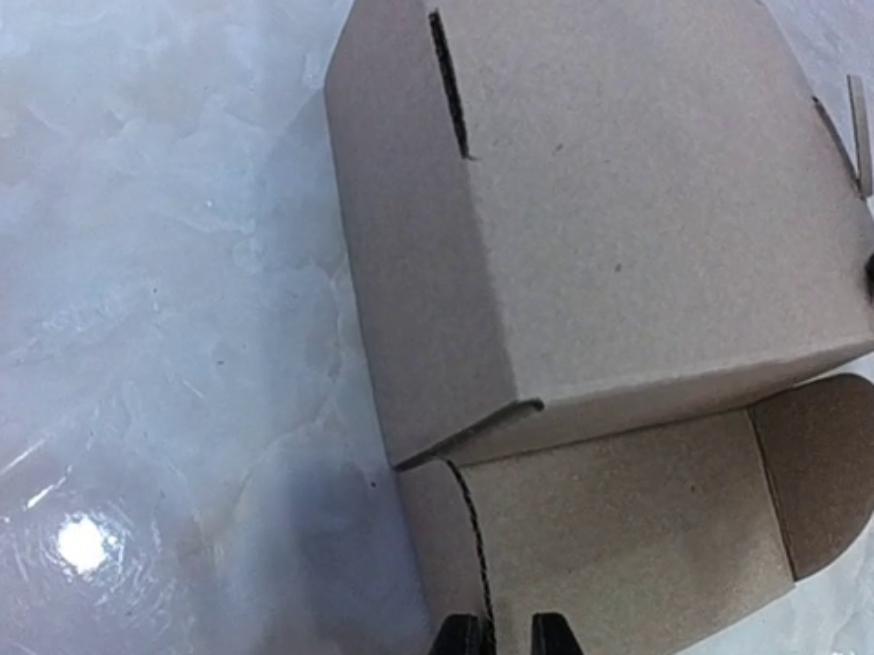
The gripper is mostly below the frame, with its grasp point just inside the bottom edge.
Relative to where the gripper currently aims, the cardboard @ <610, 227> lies 1.7 cm to the right and 5.6 cm up.
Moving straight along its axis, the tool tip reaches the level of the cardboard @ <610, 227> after 3.3 cm.
